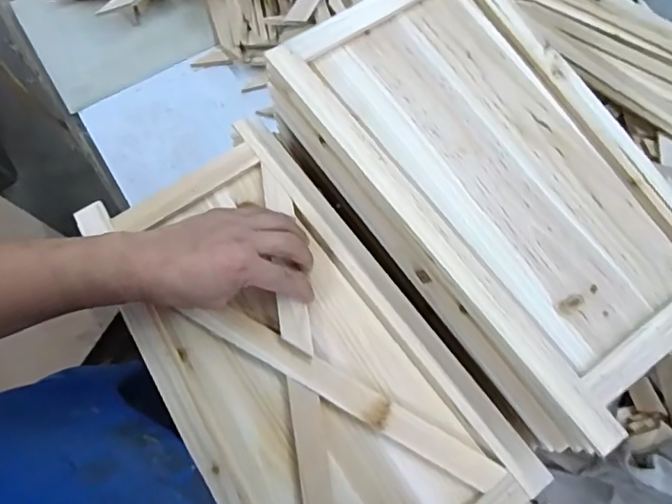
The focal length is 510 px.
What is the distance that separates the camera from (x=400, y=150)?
47.5cm

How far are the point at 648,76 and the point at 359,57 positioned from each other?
0.533 metres

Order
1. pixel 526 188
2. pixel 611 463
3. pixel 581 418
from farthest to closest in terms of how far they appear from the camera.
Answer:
pixel 611 463, pixel 526 188, pixel 581 418

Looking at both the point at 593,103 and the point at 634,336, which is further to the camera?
the point at 593,103

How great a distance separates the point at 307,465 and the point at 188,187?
0.943 feet

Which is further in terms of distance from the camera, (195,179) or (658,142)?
(658,142)

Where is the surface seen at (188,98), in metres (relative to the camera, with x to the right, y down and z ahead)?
(-0.236, -0.248, 0.806)

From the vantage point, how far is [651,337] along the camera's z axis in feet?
1.421

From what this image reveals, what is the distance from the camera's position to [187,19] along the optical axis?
83.5 cm

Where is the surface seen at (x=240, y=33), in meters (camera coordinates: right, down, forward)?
(-0.155, -0.356, 0.805)

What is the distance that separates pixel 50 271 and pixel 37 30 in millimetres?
629

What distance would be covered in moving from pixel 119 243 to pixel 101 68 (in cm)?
52.8

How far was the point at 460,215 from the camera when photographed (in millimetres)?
459

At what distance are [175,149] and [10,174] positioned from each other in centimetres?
88.3

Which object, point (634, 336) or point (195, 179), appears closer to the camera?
point (634, 336)

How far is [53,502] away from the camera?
299 mm

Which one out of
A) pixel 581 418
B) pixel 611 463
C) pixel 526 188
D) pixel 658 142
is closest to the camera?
pixel 581 418

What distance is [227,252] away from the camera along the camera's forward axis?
1.406ft

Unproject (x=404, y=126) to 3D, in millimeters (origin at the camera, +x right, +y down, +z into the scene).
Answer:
(66, -122, 482)

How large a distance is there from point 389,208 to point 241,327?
6.95 inches

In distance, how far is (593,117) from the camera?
1.587 feet

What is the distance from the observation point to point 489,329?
1.481 ft

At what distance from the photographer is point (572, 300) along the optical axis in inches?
17.56
